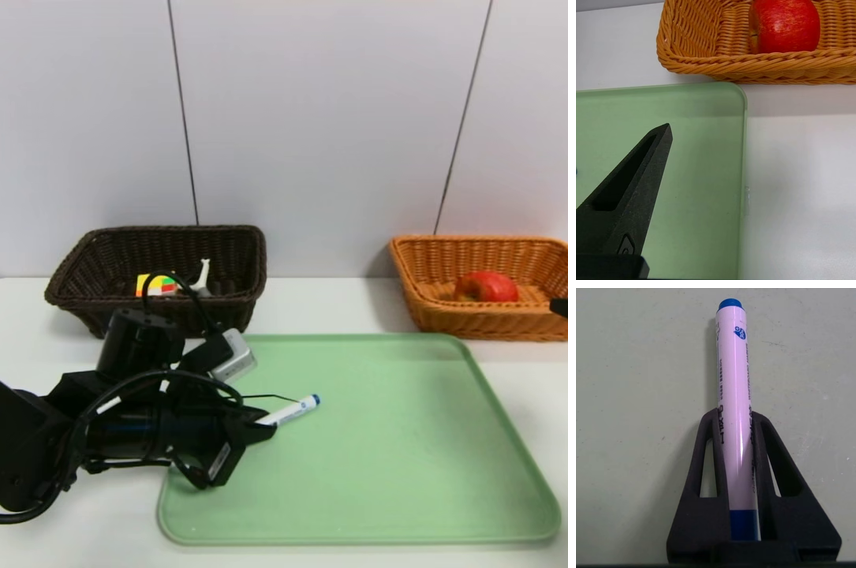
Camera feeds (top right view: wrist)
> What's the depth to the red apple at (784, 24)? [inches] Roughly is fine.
~10 inches
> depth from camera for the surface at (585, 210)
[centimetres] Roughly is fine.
~7 centimetres
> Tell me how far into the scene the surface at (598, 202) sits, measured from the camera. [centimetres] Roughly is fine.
~8 centimetres
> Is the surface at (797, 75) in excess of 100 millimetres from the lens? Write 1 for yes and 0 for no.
1
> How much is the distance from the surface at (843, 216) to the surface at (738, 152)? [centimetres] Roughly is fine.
~13 centimetres
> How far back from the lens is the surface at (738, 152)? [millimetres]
~302 millimetres
